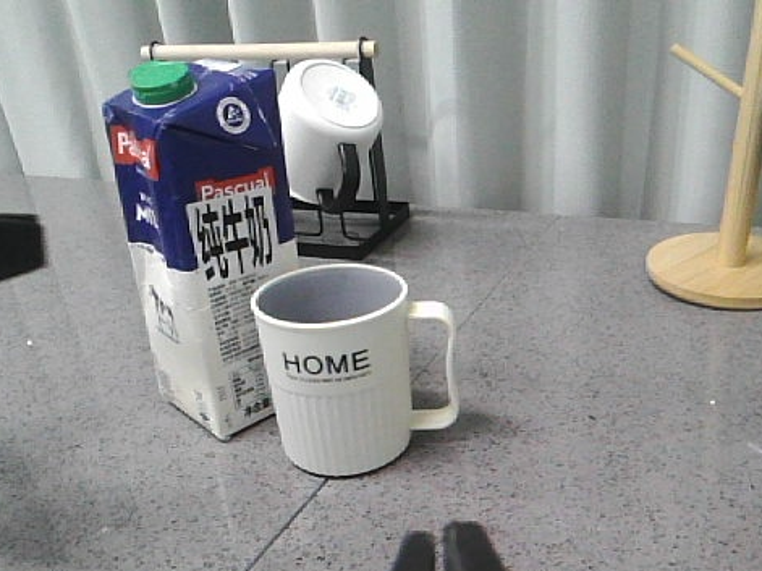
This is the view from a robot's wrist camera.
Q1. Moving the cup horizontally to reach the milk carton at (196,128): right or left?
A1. Left.

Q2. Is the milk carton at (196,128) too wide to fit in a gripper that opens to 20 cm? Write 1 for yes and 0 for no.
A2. 0

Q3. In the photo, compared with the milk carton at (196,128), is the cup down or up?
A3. Down.

